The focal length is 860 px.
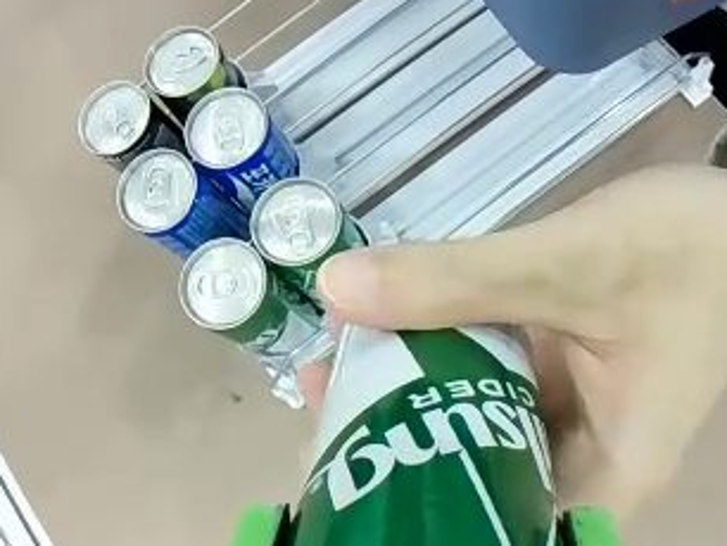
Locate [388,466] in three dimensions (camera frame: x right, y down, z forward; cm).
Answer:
(0.4, 2.9, 12.4)

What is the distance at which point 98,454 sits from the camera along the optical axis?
0.61m

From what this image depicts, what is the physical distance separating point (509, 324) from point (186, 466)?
1.489 ft

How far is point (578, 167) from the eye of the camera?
0.59 m

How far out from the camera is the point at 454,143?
0.61 metres

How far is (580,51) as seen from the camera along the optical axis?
376 millimetres

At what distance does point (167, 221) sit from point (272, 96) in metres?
0.19

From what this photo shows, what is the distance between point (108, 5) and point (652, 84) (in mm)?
463

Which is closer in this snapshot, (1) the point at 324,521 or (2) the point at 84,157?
(1) the point at 324,521

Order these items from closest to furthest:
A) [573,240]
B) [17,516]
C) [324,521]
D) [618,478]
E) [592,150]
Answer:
[324,521], [573,240], [618,478], [592,150], [17,516]

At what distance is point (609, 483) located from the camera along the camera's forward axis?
8.57 inches

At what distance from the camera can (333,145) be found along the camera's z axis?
0.63 m

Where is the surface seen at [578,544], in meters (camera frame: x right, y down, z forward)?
(0.032, 0.041, 0.121)

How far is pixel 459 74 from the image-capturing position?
0.62m

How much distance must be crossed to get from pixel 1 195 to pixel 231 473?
0.32 m

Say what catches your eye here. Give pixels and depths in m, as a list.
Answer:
- green can (421, 509): 0.114 m

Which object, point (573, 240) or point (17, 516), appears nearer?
point (573, 240)

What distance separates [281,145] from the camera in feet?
1.69
